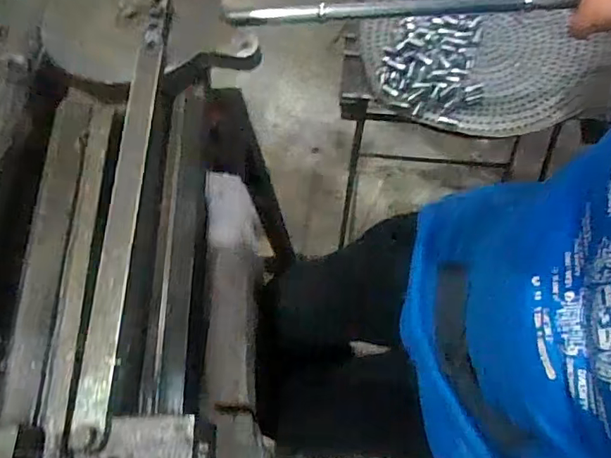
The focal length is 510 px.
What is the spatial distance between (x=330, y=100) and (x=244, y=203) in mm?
1106

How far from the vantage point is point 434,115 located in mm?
713

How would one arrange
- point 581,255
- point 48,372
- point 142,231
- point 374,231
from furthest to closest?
point 374,231 > point 142,231 > point 48,372 > point 581,255

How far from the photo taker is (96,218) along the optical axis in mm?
525

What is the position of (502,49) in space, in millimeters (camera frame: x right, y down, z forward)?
(302, -273, 762)

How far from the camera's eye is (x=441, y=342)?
1.685 feet

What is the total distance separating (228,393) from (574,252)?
1.230ft

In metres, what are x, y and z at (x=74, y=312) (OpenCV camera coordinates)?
(-0.205, 0.076, 0.477)

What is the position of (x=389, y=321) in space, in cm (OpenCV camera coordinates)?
(11.9, 12.9, 69.2)

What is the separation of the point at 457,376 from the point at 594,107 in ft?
1.51

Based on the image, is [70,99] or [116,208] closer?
[116,208]

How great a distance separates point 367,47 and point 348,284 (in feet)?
1.22

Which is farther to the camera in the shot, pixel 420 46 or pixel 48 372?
pixel 420 46

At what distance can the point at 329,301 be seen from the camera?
0.71 meters

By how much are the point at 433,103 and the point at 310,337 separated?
374 millimetres

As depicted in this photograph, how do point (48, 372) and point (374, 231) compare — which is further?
point (374, 231)

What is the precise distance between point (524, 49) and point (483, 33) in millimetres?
68

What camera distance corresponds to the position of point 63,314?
473 mm

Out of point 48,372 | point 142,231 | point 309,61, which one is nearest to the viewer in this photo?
point 48,372

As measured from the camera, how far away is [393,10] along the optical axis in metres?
0.58

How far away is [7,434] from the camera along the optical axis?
0.41 meters

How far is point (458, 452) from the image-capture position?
0.51 m

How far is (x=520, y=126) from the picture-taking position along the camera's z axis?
2.272 feet
